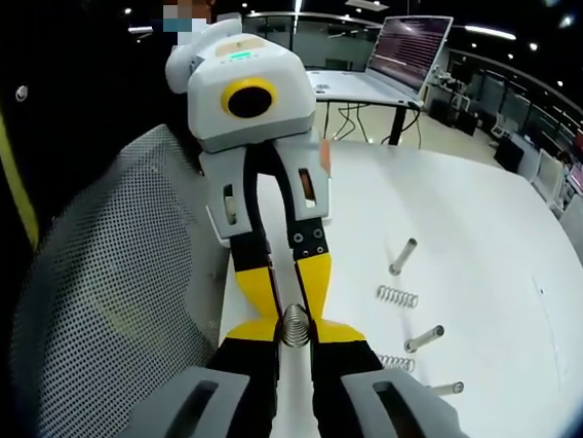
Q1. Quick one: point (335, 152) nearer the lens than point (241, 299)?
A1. No

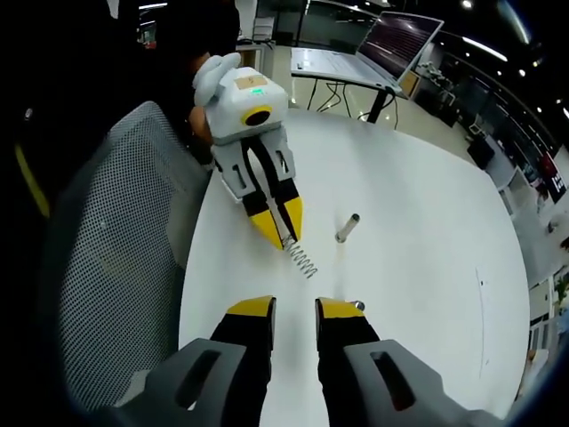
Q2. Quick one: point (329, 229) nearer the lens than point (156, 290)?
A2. No

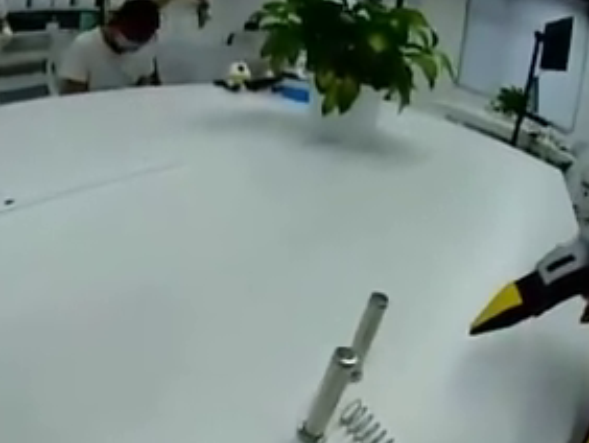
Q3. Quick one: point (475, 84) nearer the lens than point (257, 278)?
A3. No

